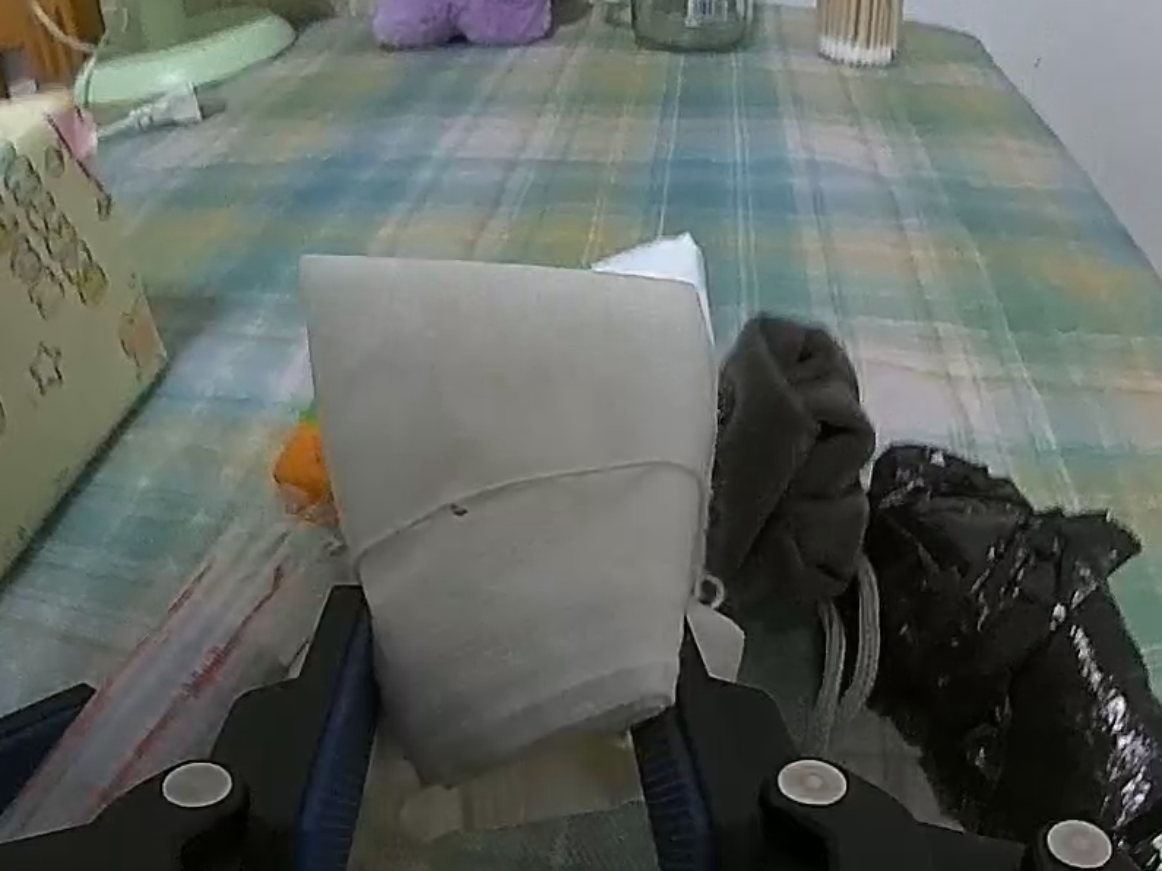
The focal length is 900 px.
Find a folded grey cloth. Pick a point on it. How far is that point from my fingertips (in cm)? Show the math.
Where the fingertips would meet: pixel (507, 633), depth ≈ 12.9 cm
Folded grey cloth: pixel (516, 471), depth ≈ 11.1 cm
Forward = object depth - fingertip depth = 11.1 - 12.9 = -1.8 cm
Right of the fingertips ≈ 0.1 cm
Down from the fingertips ≈ -2.6 cm
Total distance = √(forward² + right² + down²) = √((-1.8)² + 0.1² + (-2.6)²) = 3.2 cm
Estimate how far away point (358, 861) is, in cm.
15.2
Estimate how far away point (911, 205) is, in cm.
34.1
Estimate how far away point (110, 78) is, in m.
0.576
